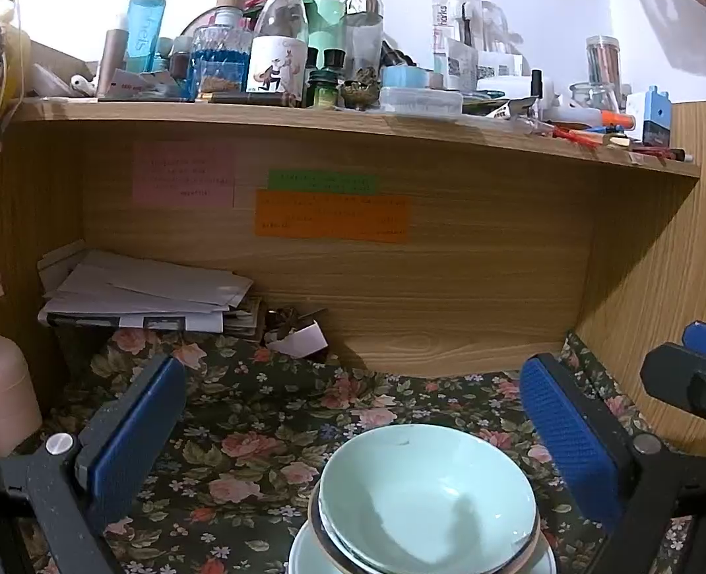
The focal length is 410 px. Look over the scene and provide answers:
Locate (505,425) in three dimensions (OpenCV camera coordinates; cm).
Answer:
(19.3, 18.0, 47.1)

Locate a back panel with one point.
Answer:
(354, 291)

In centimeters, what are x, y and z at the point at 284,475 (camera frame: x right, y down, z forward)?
(-6.7, 19.0, 37.1)

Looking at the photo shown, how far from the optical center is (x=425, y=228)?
54.6 centimetres

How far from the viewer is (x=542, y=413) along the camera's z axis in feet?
0.316

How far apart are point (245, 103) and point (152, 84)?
11.3 cm

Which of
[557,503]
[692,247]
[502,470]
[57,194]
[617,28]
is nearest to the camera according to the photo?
[502,470]

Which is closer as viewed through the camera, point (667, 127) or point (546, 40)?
point (667, 127)

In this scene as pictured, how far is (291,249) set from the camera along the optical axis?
21.01 inches

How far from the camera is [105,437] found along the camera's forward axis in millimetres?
69

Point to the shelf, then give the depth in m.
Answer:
(354,120), 0.288 m

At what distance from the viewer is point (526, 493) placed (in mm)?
240

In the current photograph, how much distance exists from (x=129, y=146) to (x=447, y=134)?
415 mm

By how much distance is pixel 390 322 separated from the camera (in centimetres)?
58.1

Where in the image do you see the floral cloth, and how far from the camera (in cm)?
[235, 470], 36.8 cm

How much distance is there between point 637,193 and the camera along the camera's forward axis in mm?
462

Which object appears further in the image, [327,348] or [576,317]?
[576,317]

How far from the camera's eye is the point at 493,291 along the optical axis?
1.930 ft

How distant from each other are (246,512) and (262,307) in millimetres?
283

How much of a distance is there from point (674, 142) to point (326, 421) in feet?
1.847
